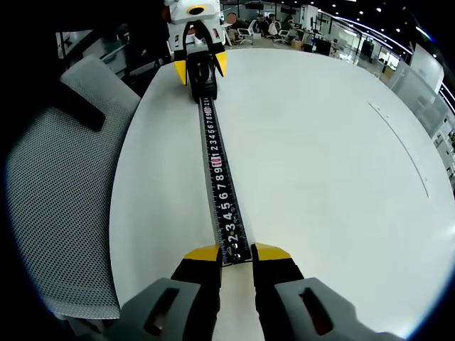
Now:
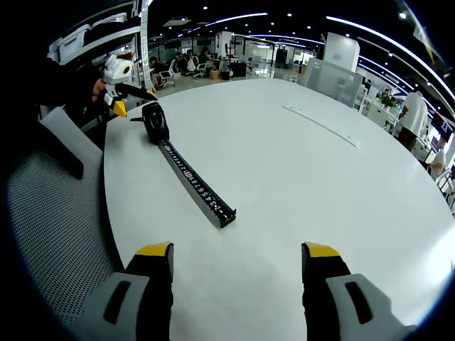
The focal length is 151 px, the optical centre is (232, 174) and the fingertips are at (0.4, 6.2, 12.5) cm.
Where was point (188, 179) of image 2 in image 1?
[212, 166]
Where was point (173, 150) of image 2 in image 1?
[213, 116]
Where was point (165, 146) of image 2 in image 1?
[205, 108]
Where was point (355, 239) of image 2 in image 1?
out of view
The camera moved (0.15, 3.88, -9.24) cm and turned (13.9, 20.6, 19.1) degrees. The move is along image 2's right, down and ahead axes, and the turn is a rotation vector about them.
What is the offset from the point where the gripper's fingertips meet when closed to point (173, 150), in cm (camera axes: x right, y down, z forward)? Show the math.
Same point in image 1: (213, 116)
Lens distortion: too large to triangulate
Depth ≈ 28.2 cm
Right of the camera ≈ -11.9 cm
Down from the camera ≈ -4.7 cm
Offset = (right, down, depth) - fingertips = (-11.9, -4.7, 28.2) - (0.4, 6.2, 12.5) = (-12.3, -10.9, 15.7) cm
If I closed now, would that point be between the fingertips? no
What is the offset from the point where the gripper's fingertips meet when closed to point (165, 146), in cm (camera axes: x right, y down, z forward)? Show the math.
Same point in image 1: (205, 108)
Lens distortion: too large to triangulate
Depth ≈ 29.1 cm
Right of the camera ≈ -14.1 cm
Down from the camera ≈ -5.9 cm
Offset = (right, down, depth) - fingertips = (-14.1, -5.9, 29.1) - (0.4, 6.2, 12.5) = (-14.5, -12.1, 16.6) cm
If I closed now, would that point be between the fingertips? no
